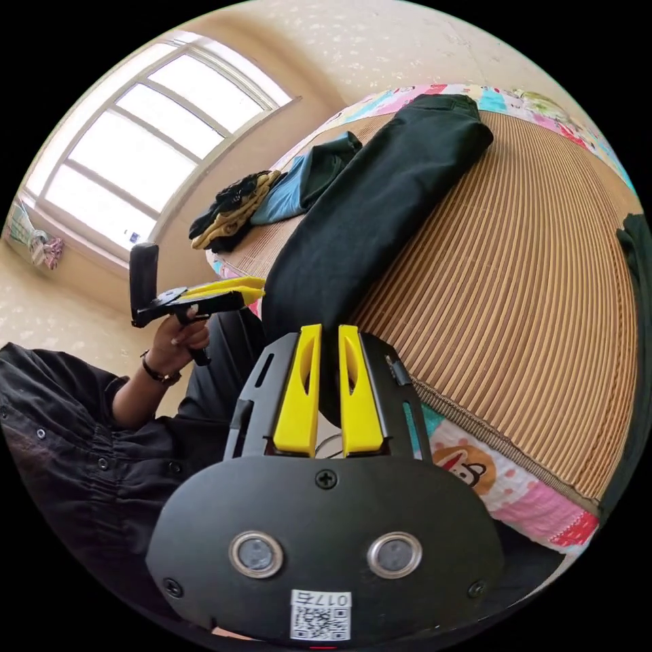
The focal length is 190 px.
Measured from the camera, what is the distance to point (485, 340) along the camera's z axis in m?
0.12

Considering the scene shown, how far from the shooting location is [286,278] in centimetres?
22.8

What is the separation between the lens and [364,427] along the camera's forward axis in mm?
64

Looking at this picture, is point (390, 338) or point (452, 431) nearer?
point (452, 431)

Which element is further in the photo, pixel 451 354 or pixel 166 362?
pixel 166 362

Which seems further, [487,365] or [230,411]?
[230,411]

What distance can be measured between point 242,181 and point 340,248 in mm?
458

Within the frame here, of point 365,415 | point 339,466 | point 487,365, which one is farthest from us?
point 487,365

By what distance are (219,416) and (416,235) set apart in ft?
1.29

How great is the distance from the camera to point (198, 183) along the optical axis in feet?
2.62

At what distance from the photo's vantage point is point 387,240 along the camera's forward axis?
17.5cm

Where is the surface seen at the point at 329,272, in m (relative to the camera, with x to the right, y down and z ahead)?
(0.005, -0.064, 0.197)

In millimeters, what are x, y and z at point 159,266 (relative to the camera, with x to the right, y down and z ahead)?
(-1062, -421, 903)

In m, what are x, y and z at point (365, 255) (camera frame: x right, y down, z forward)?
(0.041, -0.078, 0.181)

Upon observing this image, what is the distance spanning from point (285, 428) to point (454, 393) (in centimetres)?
13.0

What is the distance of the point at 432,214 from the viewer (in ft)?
0.59

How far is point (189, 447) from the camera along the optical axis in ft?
0.70

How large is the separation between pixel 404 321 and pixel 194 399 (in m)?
0.37

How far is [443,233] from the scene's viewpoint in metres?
0.17

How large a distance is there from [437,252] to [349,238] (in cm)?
9.7

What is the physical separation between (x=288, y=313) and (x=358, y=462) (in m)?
0.18

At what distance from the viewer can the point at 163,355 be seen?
21.8 centimetres

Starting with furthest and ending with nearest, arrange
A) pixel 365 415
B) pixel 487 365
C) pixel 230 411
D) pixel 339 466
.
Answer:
pixel 230 411
pixel 487 365
pixel 365 415
pixel 339 466
